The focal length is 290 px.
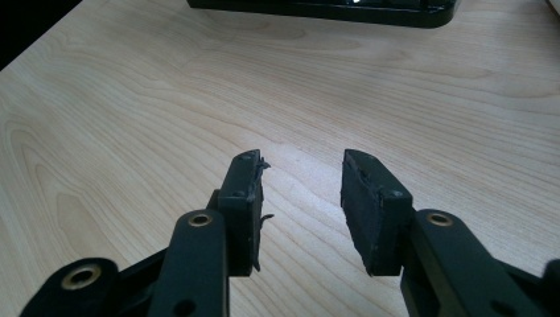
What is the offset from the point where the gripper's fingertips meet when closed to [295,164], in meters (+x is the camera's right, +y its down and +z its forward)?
(0.001, -0.005, 0.063)

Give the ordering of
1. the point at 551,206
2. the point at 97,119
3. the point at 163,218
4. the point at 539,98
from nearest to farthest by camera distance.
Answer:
the point at 551,206 → the point at 539,98 → the point at 163,218 → the point at 97,119

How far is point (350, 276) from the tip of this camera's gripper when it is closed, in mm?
59

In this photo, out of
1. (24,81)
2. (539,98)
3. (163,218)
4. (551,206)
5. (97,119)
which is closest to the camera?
(551,206)

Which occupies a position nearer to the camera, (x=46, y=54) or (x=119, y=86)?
(x=119, y=86)

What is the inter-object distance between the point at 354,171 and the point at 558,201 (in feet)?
0.341

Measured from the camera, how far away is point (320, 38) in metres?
0.224

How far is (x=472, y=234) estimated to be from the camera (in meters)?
0.065

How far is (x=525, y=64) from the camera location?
0.523 ft

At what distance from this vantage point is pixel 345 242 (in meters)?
0.144

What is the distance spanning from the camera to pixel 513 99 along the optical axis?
15.2 cm

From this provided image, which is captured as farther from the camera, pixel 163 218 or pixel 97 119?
pixel 97 119

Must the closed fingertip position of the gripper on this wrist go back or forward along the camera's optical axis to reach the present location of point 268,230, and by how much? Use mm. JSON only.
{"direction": "forward", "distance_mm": 48}

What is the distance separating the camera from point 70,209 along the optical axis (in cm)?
22.3

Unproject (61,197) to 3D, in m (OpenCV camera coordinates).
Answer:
(-0.178, 0.031, 0.233)

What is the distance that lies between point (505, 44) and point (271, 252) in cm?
18.4

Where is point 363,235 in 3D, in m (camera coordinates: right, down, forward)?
(0.025, 0.022, 0.084)

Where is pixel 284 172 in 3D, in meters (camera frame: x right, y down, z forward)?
(0.004, 0.008, 0.175)

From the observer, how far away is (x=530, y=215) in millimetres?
125

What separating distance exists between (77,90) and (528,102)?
39.0cm

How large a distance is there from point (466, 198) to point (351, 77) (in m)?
0.103

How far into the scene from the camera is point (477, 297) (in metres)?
0.049

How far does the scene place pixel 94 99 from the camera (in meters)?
0.291

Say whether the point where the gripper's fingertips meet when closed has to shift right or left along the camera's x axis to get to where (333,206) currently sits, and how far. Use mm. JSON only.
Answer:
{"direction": "right", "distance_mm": 21}

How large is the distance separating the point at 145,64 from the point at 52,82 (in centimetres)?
14.6

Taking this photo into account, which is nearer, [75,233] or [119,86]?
[75,233]

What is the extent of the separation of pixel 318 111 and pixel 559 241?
0.432 ft
